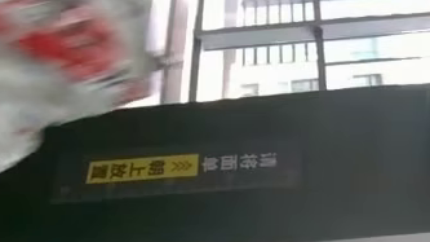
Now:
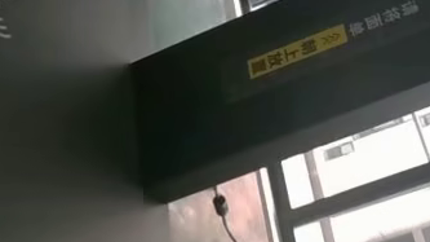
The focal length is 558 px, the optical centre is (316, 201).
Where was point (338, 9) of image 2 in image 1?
[199, 138]
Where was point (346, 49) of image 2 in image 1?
[193, 183]
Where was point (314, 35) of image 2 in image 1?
[166, 157]
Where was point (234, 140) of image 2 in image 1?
out of view
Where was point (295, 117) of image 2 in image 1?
[116, 241]
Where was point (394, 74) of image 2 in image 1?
[230, 227]
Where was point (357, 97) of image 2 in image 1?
[185, 240]
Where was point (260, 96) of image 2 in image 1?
[89, 205]
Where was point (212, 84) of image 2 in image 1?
[46, 176]
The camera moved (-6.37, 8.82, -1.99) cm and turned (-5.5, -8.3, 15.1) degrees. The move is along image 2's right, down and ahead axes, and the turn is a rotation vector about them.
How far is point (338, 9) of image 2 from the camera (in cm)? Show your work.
In image 1: (199, 138)
Lens distortion: small
With the camera's turn undone = (199, 138) rotated by (5.5, 8.3, -15.1) degrees = (260, 108)
Shift in y = 108 - 9 = 99 px
Pixels from centre = 108 - 201 = -93 px
Depth = (focal length × move down - pixels from centre × move ahead) / shift = (558 × 8.82 - (-93) × (-1.99)) / 99 = (4921.56 - 185.07) / 99 = 4736.49 / 99 = 47.8 cm
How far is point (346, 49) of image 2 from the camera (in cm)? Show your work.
In image 1: (193, 183)
Lens distortion: small
With the camera's turn undone = (193, 183) rotated by (5.5, 8.3, -15.1) degrees = (267, 152)
Shift in y = 152 - 49 = 103 px
Pixels from centre = 152 - 201 = -49 px
Depth = (focal length × move down - pixels from centre × move ahead) / shift = (558 × 8.82 - (-49) × (-1.99)) / 103 = (4921.56 - 97.51) / 103 = 4824.05 / 103 = 46.8 cm
